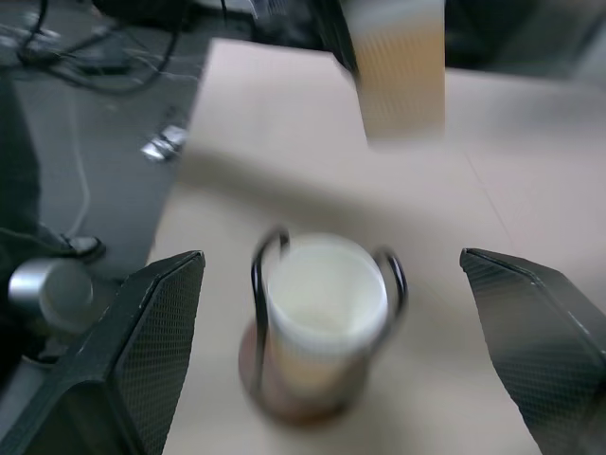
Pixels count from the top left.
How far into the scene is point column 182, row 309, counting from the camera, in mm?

about 85 mm

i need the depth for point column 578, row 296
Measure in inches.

about 2.7 in

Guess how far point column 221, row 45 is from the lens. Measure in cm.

about 67.8 cm

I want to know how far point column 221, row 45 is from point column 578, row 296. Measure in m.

about 0.725 m

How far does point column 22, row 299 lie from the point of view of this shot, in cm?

about 39.1 cm

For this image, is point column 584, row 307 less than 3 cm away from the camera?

no

